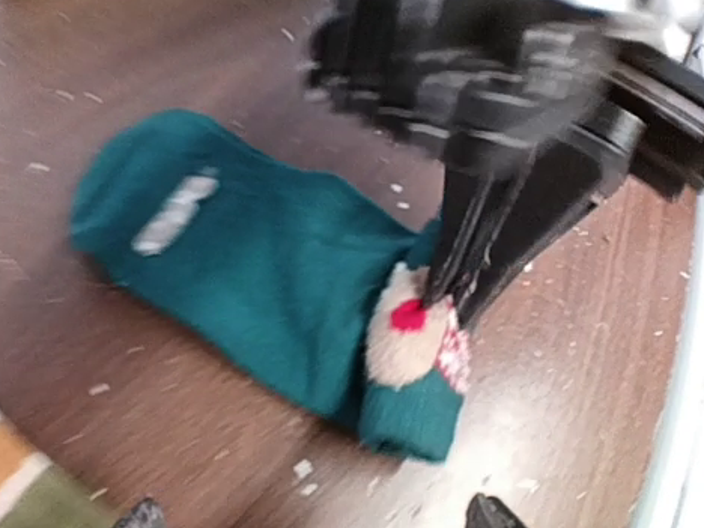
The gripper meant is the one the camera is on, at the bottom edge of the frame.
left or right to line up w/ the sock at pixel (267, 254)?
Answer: To bring the tool in line with the sock at pixel (267, 254), nudge it left.
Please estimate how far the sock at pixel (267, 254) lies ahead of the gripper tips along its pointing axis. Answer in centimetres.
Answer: The along-axis distance from the fingertips to the sock at pixel (267, 254) works out to 10.1 cm.
